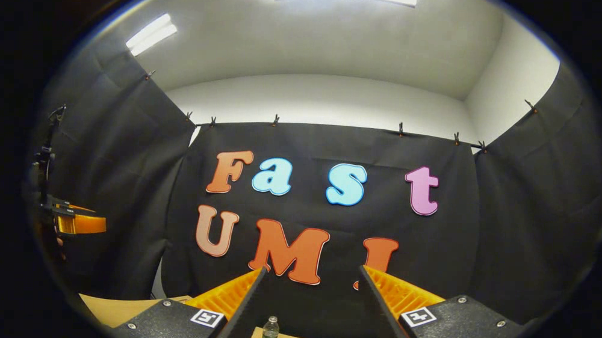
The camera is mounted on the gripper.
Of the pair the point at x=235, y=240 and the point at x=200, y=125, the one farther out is the point at x=200, y=125.
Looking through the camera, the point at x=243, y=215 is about 83 cm away.
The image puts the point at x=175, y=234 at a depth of 85 cm.
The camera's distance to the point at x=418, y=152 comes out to 82 cm.
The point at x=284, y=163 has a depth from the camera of 91 cm.
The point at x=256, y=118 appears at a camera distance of 203 cm.
